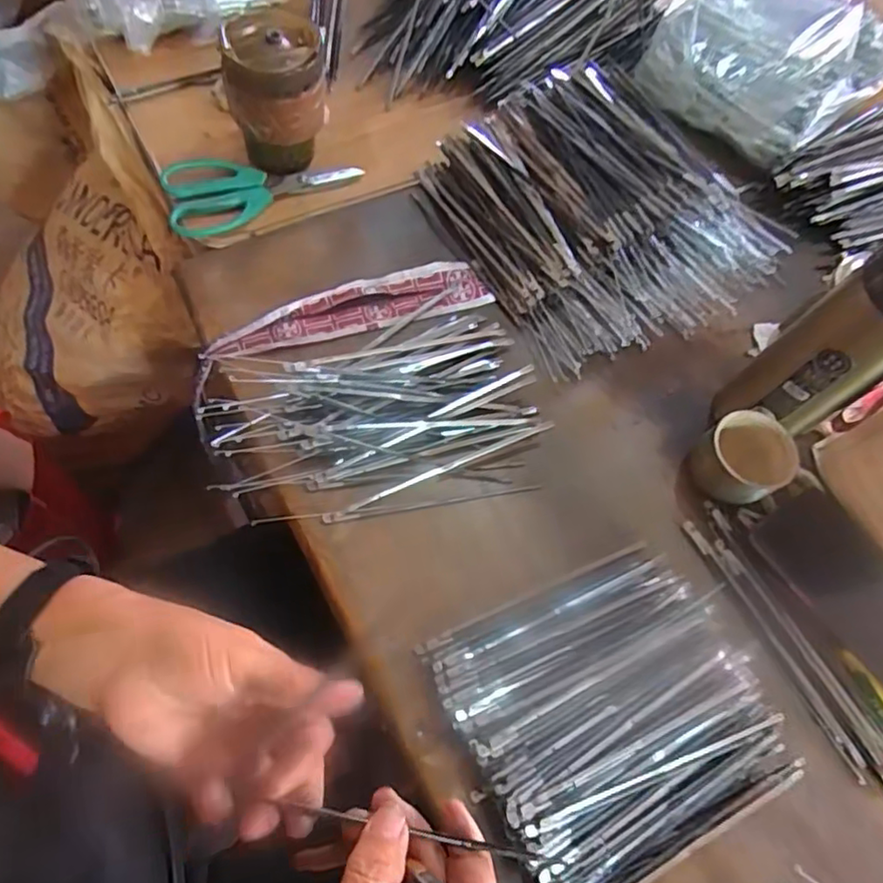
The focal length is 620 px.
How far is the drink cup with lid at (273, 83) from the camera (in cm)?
54.5
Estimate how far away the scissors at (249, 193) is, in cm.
57.0
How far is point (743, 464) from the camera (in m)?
0.44
